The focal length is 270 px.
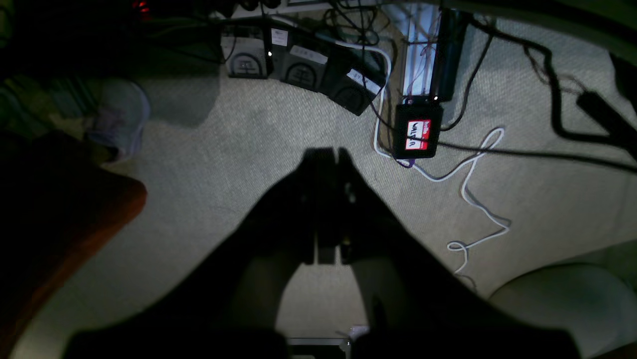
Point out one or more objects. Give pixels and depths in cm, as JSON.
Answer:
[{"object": "grey carpet floor", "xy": [224, 165], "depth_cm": 53.4}]

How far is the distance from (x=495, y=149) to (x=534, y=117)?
0.269ft

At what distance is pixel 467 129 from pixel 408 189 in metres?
0.16

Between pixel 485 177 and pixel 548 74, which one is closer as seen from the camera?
pixel 548 74

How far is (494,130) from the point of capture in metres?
0.50

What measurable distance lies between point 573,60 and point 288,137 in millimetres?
483

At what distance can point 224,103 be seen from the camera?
1.509ft

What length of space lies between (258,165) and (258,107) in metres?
0.12

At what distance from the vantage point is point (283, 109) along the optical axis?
1.516 ft

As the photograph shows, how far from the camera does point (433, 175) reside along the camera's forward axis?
56.5 cm

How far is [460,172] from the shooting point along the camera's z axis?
55.7 cm

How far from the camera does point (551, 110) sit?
47.5 cm

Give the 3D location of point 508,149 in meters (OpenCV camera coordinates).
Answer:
(0.360, -0.063, 0.524)

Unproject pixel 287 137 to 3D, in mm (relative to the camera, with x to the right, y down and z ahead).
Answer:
(-67, -81, 494)

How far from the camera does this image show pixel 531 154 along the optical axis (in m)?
0.53

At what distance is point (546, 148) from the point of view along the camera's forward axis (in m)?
0.52

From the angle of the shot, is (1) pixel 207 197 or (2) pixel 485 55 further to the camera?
(1) pixel 207 197
